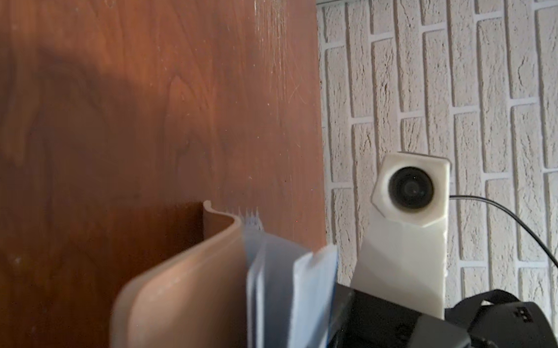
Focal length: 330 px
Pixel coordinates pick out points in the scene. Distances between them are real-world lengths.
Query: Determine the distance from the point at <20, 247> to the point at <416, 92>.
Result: approximately 65.0 centimeters
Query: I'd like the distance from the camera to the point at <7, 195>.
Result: approximately 9.6 centimeters
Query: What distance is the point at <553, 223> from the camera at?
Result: approximately 55.9 centimeters
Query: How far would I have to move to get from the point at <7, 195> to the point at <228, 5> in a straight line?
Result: approximately 19.7 centimeters
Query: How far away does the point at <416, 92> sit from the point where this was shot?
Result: approximately 63.0 centimeters
